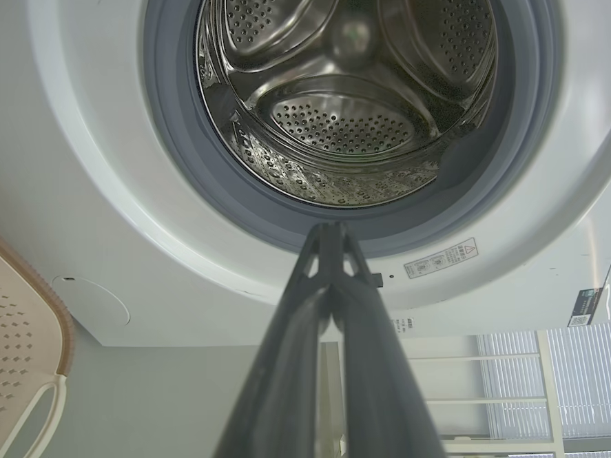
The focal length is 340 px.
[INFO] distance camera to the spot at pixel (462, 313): 382 millimeters.
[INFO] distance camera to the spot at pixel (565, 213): 295 millimeters.
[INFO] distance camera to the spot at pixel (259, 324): 458 millimeters.
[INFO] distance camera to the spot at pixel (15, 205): 406 millimeters.
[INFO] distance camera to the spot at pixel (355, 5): 606 millimeters.
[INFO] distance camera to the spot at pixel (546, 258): 318 millimeters.
